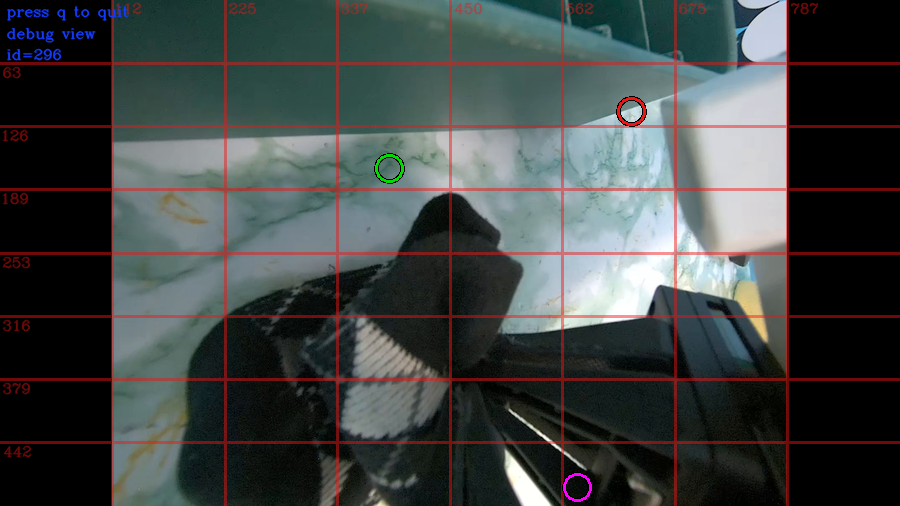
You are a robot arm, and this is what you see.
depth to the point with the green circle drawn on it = 0.124 meters
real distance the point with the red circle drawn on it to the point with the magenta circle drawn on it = 0.270 meters
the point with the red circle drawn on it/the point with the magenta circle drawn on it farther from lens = The point with the red circle drawn on it
